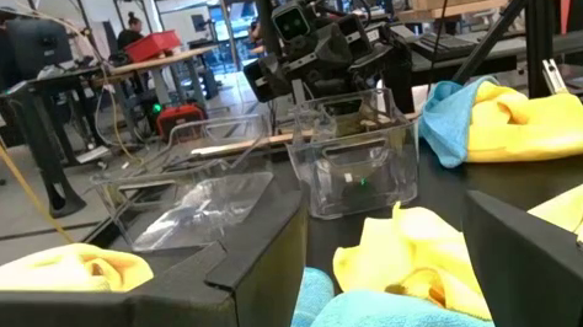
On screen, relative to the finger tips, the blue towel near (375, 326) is lower.
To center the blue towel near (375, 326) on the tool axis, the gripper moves 3 millimeters to the right and 120 millimeters down.
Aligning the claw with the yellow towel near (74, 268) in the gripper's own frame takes 247 millimeters to the left and 157 millimeters down.
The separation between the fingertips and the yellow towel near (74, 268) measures 344 millimeters.
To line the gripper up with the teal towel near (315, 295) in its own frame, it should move 42 millimeters to the left and 177 millimeters down.
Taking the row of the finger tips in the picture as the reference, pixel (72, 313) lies below it.
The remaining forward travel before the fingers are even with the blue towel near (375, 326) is 82 millimeters.
